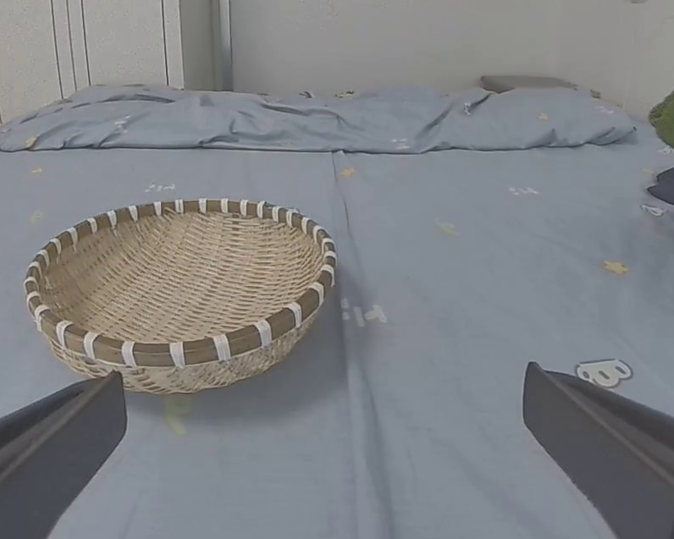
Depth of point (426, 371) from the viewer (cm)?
Looks like 37.7 centimetres.
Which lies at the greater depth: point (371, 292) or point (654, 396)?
Point (371, 292) is more distant.
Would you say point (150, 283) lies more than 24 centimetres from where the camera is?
yes
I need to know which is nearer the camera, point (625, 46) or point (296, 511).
Point (296, 511) is in front.
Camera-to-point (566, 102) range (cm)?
99.8 centimetres from the camera.
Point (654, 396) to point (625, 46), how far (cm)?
145.6 centimetres or so.
